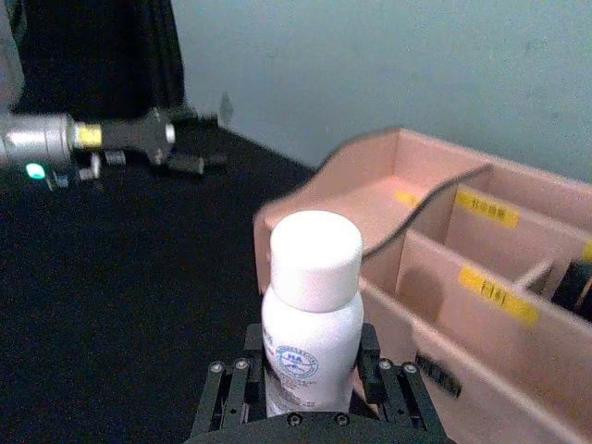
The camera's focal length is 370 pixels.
1. Let me know the depth of the spot at column 267, row 69.
1) 79 millimetres
2) 330 millimetres
3) 162 millimetres
4) 674 millimetres
4)
2. the depth at the spot at column 184, row 269?
1) 272 millimetres
2) 402 millimetres
3) 184 millimetres
4) 595 millimetres
2)
3. Estimate how far from the lens the spot at column 46, row 92 is.
1) 378 millimetres
2) 779 millimetres
2)
4. what is distance of the spot at column 181, row 431 to the camera
1) 249 millimetres
2) 427 millimetres
1)
5. What distance is the spot at column 150, row 183 from the camera at?
1) 601 millimetres
2) 2884 millimetres
3) 1317 millimetres
1)
